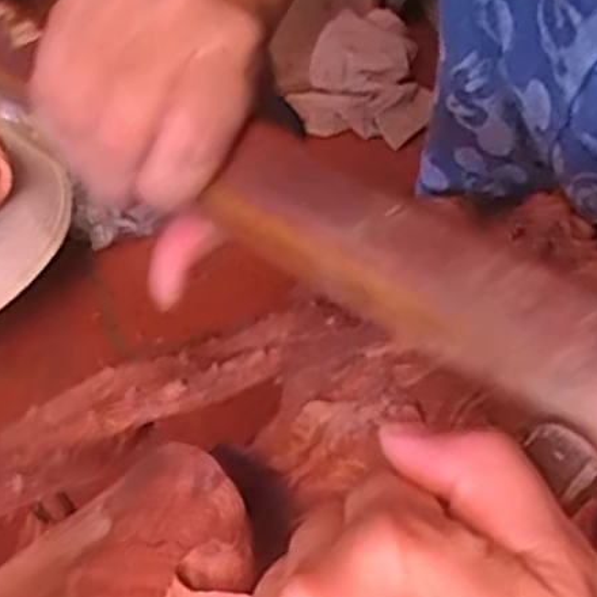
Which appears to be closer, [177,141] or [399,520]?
[399,520]

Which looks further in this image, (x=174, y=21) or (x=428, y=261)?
(x=174, y=21)

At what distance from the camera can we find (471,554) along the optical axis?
7.16 inches

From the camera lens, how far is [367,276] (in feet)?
0.78

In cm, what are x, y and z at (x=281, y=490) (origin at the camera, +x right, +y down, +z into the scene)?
(-0.6, 7.5, 33.4)

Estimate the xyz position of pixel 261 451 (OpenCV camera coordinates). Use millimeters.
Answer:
(-15, 60, 338)

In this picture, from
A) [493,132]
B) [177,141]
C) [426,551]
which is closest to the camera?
[426,551]

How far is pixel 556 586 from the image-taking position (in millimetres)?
184

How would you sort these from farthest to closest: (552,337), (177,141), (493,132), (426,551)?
(493,132) > (177,141) > (552,337) > (426,551)

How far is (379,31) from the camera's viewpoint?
0.82 meters

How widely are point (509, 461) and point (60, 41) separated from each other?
0.606 feet

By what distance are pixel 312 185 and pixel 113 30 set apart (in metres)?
0.08

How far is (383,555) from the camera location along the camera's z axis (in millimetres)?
178

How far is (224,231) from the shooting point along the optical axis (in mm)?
300

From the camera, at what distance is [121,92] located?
26.1cm

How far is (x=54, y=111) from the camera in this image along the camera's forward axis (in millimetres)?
269

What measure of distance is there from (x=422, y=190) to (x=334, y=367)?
0.530 ft

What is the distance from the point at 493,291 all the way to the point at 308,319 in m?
0.14

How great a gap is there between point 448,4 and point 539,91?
5.5 centimetres

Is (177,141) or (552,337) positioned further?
(177,141)

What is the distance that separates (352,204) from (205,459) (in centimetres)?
10.1

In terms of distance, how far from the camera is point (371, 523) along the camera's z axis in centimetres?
18.6

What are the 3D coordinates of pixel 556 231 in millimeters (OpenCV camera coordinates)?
(113, -28, 411)
